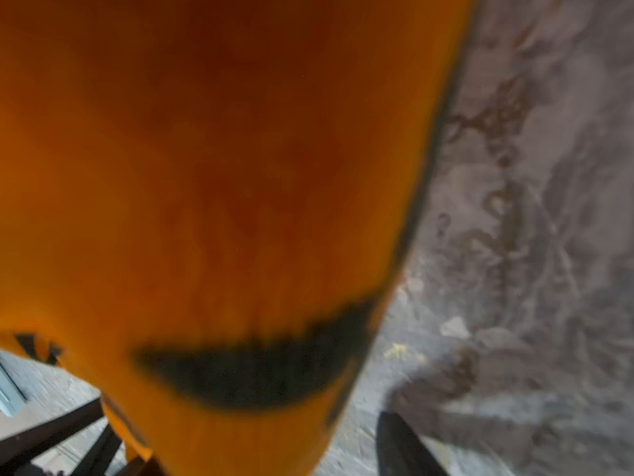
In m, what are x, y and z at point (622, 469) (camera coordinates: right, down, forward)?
(0.065, 0.046, 0.072)

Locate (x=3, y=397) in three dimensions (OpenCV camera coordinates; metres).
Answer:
(-0.513, 0.244, 0.487)

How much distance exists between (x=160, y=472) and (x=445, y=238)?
0.248 ft

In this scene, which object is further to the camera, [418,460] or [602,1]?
[418,460]

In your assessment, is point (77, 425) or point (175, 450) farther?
point (77, 425)

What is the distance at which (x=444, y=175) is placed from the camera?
0.205 feet

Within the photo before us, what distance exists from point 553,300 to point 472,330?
1.7 centimetres

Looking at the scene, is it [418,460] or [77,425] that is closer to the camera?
[418,460]

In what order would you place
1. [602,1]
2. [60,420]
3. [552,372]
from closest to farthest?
[602,1], [552,372], [60,420]

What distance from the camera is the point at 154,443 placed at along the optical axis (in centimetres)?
5.9

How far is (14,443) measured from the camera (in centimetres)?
14.3

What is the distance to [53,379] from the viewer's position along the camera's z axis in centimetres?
32.2

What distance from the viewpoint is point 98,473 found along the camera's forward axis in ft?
0.529

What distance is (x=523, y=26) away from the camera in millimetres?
50

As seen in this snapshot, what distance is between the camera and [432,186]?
64 mm

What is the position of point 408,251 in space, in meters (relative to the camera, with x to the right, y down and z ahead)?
(0.020, 0.003, 0.072)

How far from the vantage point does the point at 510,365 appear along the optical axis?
7.3 cm

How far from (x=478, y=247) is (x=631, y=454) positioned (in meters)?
0.052

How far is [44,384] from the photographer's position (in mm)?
357

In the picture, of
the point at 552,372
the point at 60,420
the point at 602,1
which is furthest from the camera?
the point at 60,420

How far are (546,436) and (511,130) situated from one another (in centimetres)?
6.7

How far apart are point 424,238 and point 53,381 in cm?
42.5

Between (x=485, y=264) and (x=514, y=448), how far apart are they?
0.163 feet
